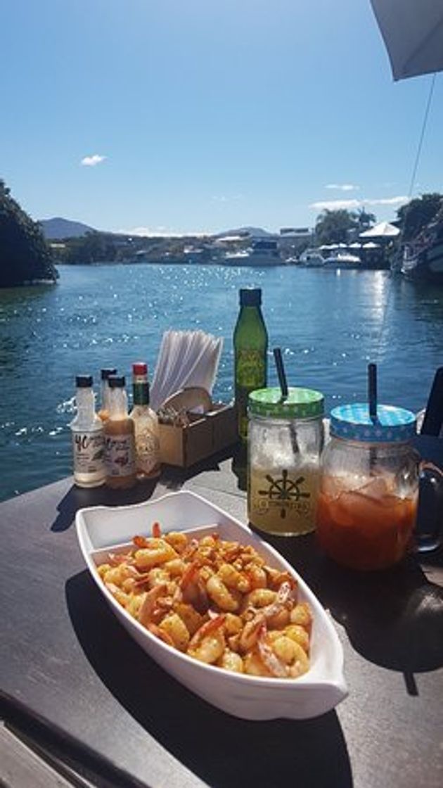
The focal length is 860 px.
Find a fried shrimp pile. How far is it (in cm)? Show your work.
Position in the image: (213, 603)
Opposite edges: (109, 554), (309, 647)
Apparent span = sqrt((309 - 109)^2 + (647 - 554)^2) = 221 px
Physical span ≈ 16.0 cm
Distance = focal length * physical span / apparent span = 860 * 16.0 / 221 = 62.3 cm
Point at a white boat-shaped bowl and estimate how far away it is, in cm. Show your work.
Position in the image: (189, 668)
Opposite edges: (92, 507), (321, 713)
Apparent span = sqrt((321 - 92)^2 + (713 - 507)^2) = 308 px
Physical span ≈ 20.6 cm
Distance = focal length * physical span / apparent span = 860 * 20.6 / 308 = 57.5 cm
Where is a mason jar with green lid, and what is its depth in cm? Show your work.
Position in the image: (284, 459)
Opposite edges: (280, 534), (288, 389)
Apparent span = sqrt((288 - 280)^2 + (534 - 389)^2) = 145 px
Physical span ≈ 13.0 cm
Distance = focal length * physical span / apparent span = 860 * 13.0 / 145 = 77.1 cm
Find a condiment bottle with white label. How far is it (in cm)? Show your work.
Position in the image: (144, 426)
Opposite edges: (138, 361), (150, 478)
Apparent span = sqrt((150 - 138)^2 + (478 - 361)^2) = 118 px
Physical span ≈ 12.8 cm
Distance = focal length * physical span / apparent span = 860 * 12.8 / 118 = 93.3 cm
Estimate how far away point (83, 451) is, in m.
0.91
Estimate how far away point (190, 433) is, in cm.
98.9
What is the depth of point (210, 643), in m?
0.58
